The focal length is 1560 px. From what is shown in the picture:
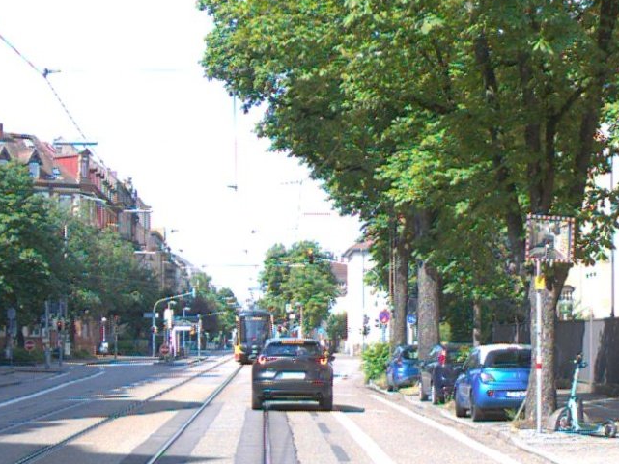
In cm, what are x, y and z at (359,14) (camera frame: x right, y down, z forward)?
(81, -330, 2518)

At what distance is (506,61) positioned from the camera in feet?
94.0

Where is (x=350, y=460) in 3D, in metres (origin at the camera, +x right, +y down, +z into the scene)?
(0.54, 2.84, 20.16)

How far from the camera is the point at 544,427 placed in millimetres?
25943

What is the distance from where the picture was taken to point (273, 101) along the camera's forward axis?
4584 centimetres

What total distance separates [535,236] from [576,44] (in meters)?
3.21

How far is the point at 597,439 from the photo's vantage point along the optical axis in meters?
24.3

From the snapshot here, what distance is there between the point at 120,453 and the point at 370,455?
3.39 meters

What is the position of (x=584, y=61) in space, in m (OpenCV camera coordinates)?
(4.39, -2.59, 24.99)

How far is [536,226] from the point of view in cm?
2562

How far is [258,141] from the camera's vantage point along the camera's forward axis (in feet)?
157

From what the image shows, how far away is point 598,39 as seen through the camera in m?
28.6

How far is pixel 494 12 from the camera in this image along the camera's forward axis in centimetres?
2346

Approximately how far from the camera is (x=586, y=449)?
2288 centimetres
